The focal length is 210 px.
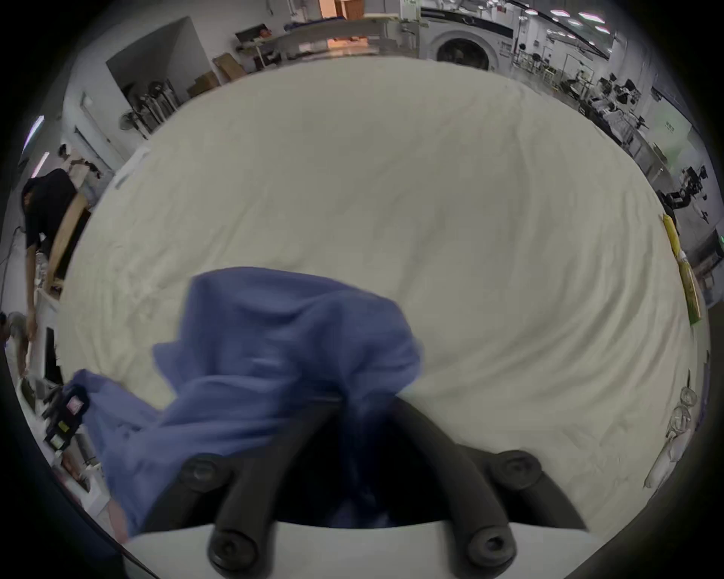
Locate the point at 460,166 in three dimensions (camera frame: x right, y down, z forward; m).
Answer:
(0.086, -0.108, 0.155)

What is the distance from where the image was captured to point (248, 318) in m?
0.173

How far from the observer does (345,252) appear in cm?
13.6

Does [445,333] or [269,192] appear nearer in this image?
[445,333]

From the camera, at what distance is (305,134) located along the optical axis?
0.191m

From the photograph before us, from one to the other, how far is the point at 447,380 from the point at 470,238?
0.093 meters

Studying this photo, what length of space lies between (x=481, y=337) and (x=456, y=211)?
89 mm

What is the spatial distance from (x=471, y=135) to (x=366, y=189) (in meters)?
0.146

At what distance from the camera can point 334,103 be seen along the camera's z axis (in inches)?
8.55

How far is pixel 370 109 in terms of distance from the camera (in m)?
0.201

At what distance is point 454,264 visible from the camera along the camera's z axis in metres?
0.126

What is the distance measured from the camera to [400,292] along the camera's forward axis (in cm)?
12.4

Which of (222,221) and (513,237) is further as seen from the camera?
(222,221)

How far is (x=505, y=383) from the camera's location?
10.3cm

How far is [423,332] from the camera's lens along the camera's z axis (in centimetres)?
12.3

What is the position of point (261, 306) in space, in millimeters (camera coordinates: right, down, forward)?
(-87, 14, 172)

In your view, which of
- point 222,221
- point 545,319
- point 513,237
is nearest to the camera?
point 545,319

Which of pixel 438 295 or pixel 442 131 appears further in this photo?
pixel 442 131

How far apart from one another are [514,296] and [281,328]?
0.580 ft

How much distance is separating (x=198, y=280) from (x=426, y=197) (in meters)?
0.207

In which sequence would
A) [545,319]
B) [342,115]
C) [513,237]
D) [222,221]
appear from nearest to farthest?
[545,319]
[513,237]
[222,221]
[342,115]

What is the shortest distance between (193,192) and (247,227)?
128mm

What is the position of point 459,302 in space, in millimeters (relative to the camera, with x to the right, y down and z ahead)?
(58, 7, 119)
